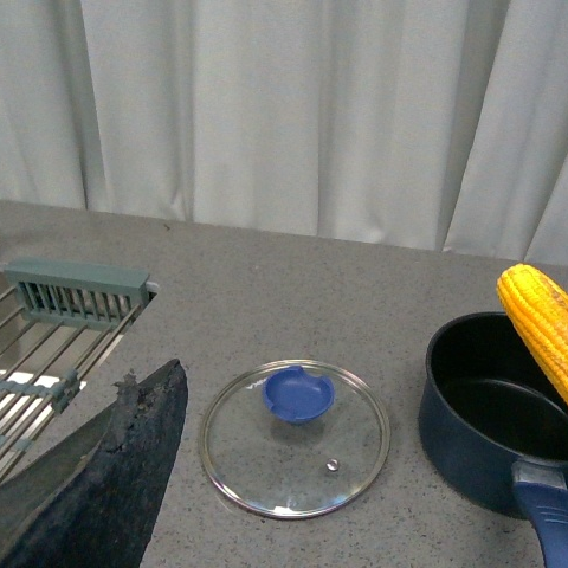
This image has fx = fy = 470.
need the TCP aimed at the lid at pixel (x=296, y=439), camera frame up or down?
down
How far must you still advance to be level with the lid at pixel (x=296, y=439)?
8.5 inches
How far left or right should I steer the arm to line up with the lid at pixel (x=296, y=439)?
1.8 inches left
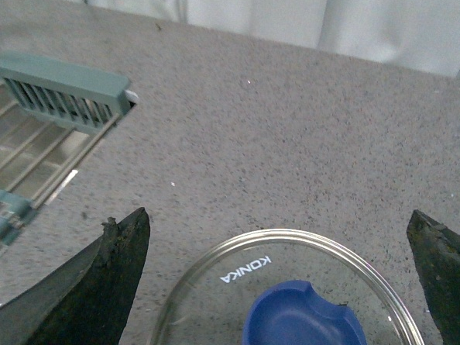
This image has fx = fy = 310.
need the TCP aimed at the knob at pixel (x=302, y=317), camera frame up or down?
down
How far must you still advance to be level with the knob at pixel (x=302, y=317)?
0.5 inches
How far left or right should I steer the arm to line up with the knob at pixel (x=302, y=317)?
0.6 inches right
